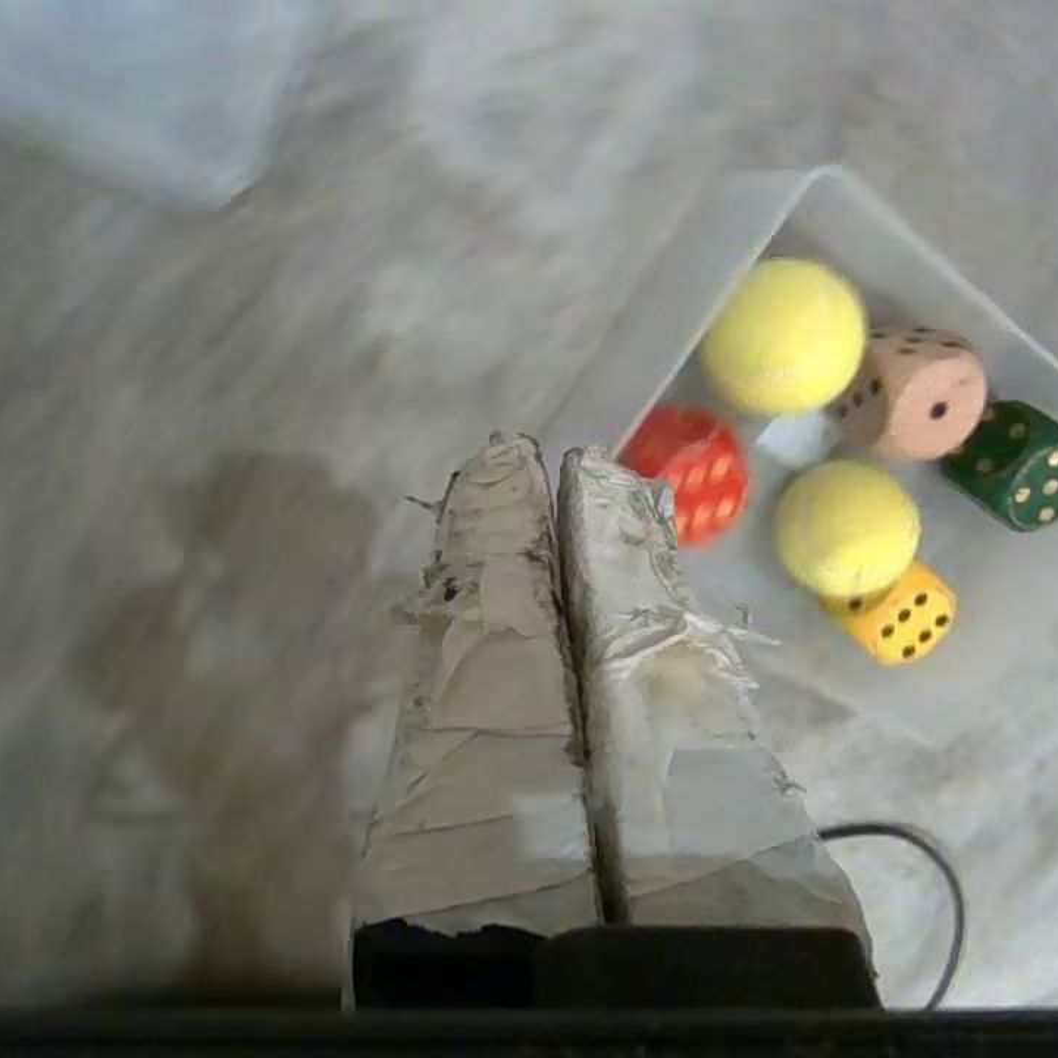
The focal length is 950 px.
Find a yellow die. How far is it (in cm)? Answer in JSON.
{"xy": [900, 619], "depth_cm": 45.9}
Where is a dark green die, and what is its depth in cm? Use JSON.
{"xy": [1017, 465], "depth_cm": 43.5}
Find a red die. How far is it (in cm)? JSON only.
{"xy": [684, 450], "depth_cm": 39.1}
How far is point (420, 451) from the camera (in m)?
0.416
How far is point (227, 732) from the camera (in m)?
0.459
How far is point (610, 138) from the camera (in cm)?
37.6
